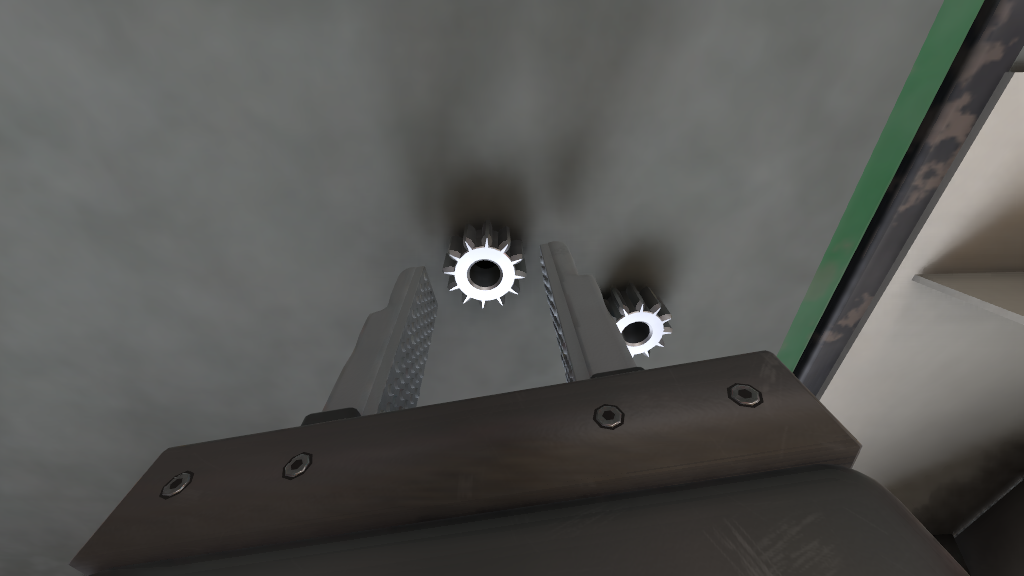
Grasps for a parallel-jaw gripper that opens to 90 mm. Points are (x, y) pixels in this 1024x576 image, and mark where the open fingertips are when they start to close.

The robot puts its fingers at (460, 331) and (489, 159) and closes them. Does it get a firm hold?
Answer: Yes

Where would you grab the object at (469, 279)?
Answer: [[418, 254], [549, 261]]

